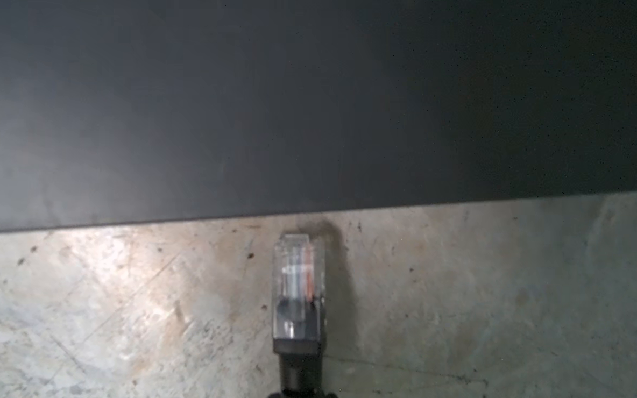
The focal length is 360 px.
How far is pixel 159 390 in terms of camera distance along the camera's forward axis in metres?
0.094

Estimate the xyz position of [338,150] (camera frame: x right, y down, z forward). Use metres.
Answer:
(0.003, -0.008, 0.062)

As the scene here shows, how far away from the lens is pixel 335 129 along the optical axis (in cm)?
6.2

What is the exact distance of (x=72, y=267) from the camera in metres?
0.085

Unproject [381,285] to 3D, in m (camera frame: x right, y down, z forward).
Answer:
(0.016, 0.021, 0.096)

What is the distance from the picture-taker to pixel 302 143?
0.061 meters

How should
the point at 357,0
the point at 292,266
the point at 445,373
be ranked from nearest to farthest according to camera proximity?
1. the point at 357,0
2. the point at 292,266
3. the point at 445,373

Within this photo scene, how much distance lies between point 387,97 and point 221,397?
0.274ft

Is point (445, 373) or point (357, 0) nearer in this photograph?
point (357, 0)

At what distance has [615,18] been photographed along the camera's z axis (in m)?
0.064

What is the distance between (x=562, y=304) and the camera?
0.340 feet

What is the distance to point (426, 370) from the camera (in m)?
0.102

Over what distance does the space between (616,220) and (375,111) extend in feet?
0.267

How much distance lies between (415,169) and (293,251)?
3.3 cm

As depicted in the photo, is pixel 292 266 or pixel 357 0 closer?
pixel 357 0

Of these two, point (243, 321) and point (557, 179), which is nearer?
point (557, 179)

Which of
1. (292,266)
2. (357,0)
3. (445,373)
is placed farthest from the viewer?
(445,373)

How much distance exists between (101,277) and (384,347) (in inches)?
2.94

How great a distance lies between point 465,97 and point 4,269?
0.106 m

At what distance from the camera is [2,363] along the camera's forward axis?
0.087 m

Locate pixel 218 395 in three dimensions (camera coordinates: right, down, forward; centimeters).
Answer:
(-2.7, 5.0, 9.6)

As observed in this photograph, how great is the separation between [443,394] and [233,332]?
0.202 ft

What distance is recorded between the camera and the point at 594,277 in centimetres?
10.3
